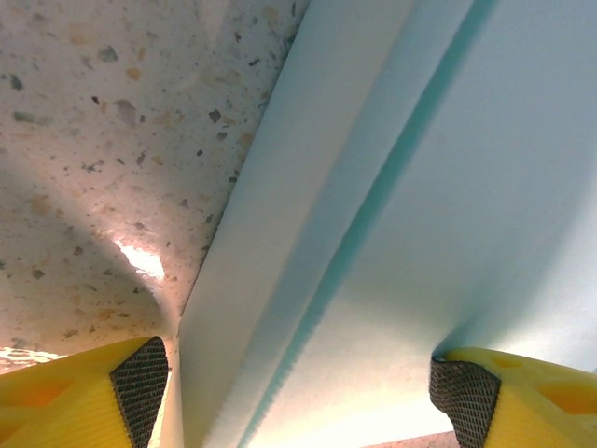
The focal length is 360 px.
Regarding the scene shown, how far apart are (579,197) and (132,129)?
0.296 ft

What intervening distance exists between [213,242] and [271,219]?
30mm

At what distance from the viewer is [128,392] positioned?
71mm

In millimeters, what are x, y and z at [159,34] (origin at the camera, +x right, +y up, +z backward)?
(-25, 34, -65)

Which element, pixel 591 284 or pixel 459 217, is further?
pixel 591 284

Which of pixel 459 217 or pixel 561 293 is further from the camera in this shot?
pixel 561 293

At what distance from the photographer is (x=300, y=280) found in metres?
0.06

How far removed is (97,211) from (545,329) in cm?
11.4

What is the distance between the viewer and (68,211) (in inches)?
2.92

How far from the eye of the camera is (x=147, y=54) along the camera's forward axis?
0.07 meters

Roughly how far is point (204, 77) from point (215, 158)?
1.7 cm

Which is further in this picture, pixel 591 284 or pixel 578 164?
pixel 591 284

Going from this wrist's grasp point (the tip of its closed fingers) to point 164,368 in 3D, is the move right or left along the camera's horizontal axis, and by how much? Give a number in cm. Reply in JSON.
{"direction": "left", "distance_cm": 3.4}

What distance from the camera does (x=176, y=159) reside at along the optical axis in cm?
7.8

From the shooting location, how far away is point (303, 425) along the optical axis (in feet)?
0.26

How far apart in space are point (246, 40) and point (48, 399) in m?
0.08

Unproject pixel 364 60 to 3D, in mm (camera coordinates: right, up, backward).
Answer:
(9, 23, -52)

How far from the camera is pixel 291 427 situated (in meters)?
0.08

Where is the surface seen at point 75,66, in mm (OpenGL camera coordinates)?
(-39, 27, -63)

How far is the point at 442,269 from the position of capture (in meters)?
0.07

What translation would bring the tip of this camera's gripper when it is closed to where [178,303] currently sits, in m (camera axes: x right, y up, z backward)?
(-0.033, 0.013, -0.003)

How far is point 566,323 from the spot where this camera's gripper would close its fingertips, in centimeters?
7.2

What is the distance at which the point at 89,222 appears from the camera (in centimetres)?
7.7

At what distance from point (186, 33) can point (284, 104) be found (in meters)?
0.02
